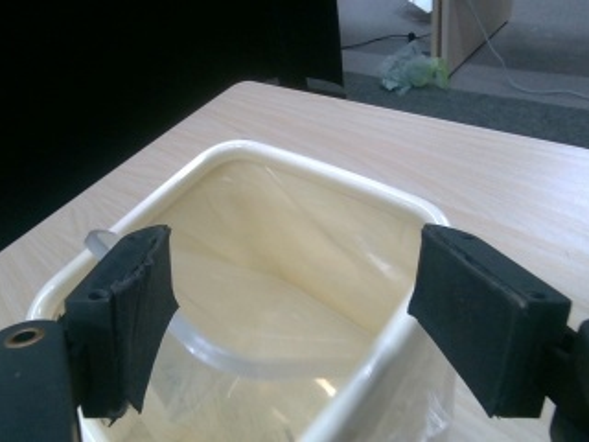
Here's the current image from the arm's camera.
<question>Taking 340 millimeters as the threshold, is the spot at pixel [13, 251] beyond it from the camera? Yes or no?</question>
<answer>Yes.</answer>
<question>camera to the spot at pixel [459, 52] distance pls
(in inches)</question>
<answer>Close to 66 inches.</answer>
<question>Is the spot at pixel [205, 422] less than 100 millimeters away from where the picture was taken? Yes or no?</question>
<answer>No.</answer>
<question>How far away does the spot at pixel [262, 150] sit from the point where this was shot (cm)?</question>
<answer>Somewhere near 24 centimeters.</answer>
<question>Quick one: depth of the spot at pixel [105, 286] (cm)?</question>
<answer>It's about 7 centimeters away.</answer>
